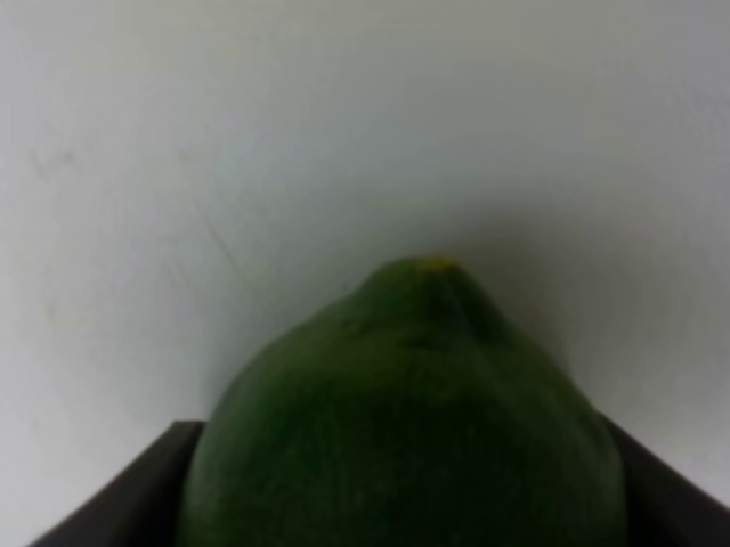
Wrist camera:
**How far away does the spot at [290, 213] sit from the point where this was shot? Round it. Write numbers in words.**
twelve centimetres

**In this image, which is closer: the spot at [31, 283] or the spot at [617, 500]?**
the spot at [617, 500]

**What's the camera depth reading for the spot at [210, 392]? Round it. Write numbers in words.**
thirteen centimetres

